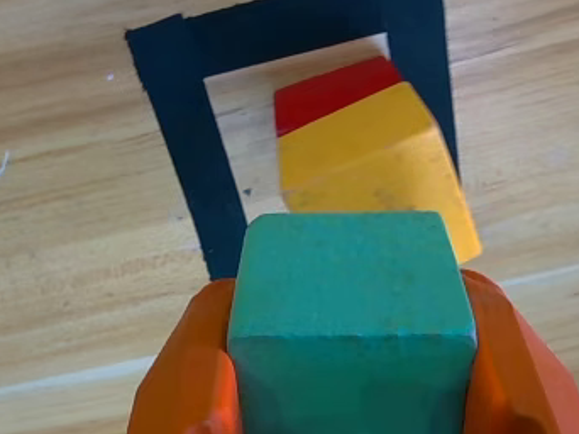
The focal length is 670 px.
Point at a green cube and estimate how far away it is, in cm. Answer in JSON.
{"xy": [349, 331], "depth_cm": 11.2}
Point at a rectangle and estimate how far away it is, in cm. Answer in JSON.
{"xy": [180, 109], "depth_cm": 22.8}
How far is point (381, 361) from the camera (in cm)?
11.4
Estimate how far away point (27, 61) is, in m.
0.22
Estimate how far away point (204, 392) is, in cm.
10.4
